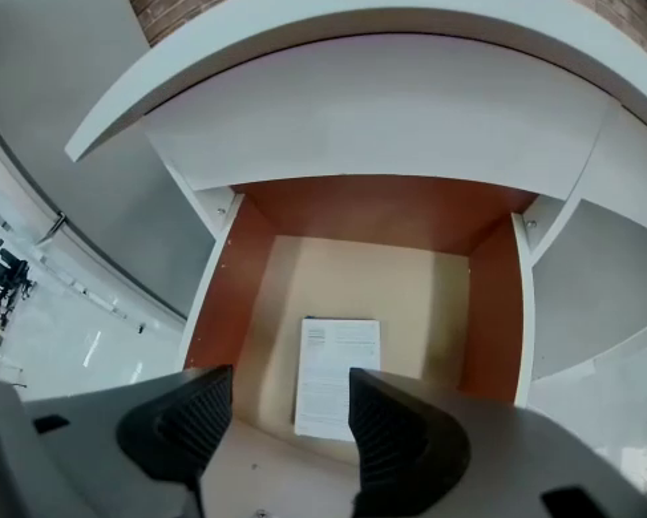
### Camera-to-point (x=455, y=150) range?
9.9 cm

### The drawer at (x=215, y=306) — depth?
19.3 cm

### Which one is more in the foreground, point (x=213, y=372) or the flat white printed sheet at (x=340, y=373)?
point (x=213, y=372)

### Depth to point (x=129, y=154), please.
34.2 cm

### Check whether the distance from the camera to point (x=419, y=263) exceeds 52 cm. (Y/N)
N

### What's the camera depth reading for point (x=184, y=375)?
6.0 cm

